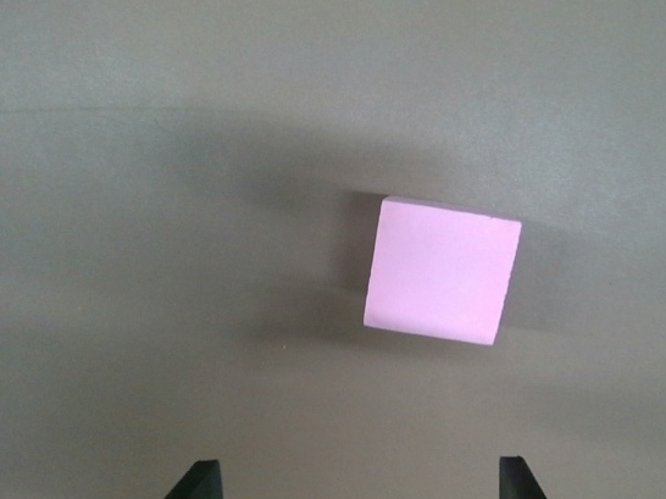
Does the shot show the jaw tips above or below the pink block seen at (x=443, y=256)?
below

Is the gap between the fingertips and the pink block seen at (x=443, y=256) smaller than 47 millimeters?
no

